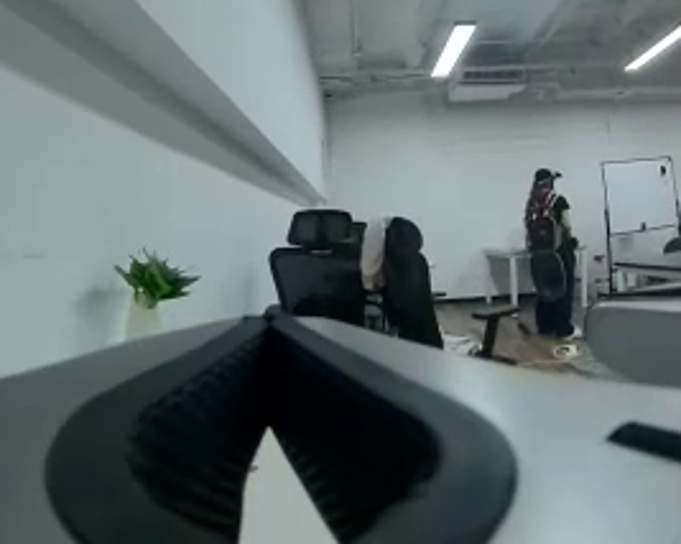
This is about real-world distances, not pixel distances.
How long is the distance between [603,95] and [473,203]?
2720 mm

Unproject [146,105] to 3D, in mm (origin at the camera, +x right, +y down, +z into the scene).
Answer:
(-480, -393, 813)

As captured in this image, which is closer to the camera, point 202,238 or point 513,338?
point 202,238

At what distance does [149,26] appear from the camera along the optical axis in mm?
549

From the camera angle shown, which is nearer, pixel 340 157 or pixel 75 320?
pixel 75 320

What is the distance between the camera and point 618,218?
4717 millimetres

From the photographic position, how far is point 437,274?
5.16 metres

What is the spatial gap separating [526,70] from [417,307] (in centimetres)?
435.9

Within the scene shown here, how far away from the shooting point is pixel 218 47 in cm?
85.8

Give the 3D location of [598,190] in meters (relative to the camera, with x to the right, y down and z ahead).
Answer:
(3.711, -0.919, 5.176)

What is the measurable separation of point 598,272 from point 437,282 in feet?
7.19

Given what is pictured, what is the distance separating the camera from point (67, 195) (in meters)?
0.58

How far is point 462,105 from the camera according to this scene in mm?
4984

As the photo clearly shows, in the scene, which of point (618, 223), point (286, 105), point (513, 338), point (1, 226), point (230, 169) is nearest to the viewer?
point (1, 226)

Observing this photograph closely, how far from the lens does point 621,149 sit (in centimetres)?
514.4

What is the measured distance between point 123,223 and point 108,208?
0.07 m

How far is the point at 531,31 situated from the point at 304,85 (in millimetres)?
3082

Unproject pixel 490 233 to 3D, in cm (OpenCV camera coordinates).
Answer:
(198.1, -42.9, 513.2)

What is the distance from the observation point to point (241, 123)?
1.27 m

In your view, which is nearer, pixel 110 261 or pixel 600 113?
pixel 110 261

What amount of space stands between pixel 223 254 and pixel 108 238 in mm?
749

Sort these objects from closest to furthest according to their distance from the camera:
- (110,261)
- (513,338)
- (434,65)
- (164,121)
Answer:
(110,261) < (164,121) < (513,338) < (434,65)

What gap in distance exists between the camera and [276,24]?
1.64 m
